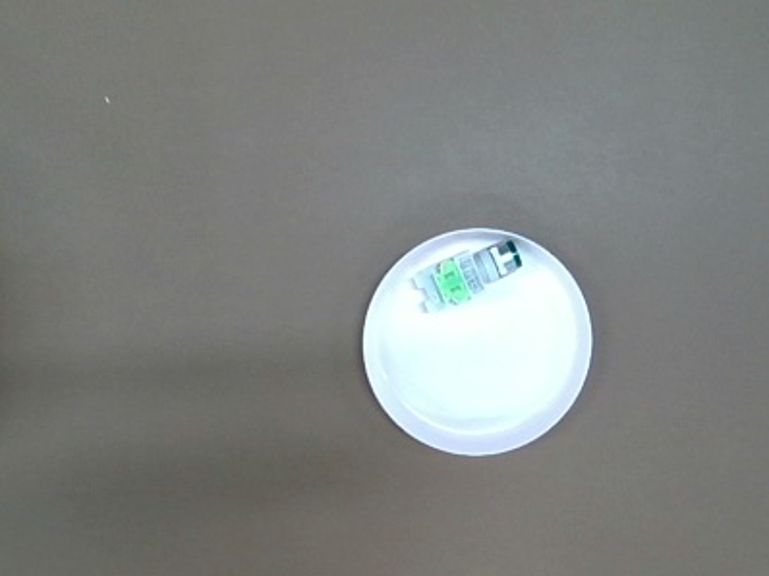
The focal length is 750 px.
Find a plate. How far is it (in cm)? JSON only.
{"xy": [476, 375], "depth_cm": 62.1}
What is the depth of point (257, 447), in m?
0.63
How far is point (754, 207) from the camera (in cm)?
60.2
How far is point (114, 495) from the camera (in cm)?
64.1
